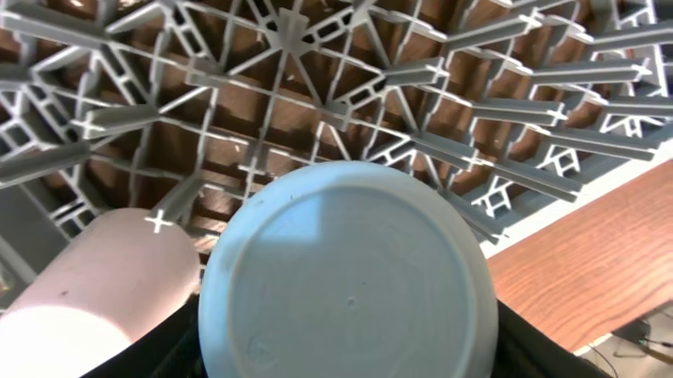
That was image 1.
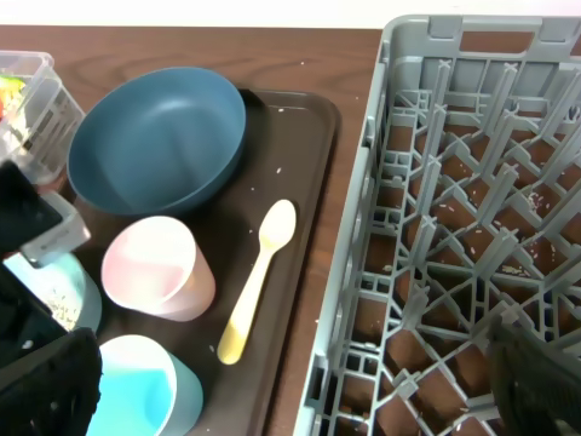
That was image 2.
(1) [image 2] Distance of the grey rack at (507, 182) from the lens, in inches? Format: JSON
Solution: {"result_in": 12.3}
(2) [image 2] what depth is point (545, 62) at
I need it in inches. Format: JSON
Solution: {"result_in": 14.6}
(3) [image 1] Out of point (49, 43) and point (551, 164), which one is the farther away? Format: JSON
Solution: {"result": "point (551, 164)"}
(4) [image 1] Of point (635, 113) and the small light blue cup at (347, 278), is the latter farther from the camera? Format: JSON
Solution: {"result": false}
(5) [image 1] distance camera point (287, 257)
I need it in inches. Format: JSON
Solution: {"result_in": 2.8}
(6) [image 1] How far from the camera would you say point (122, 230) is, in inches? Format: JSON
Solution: {"result_in": 7.4}
